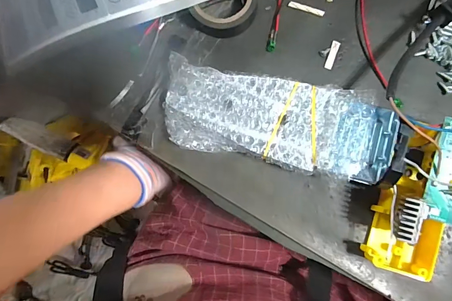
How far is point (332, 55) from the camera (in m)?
0.265
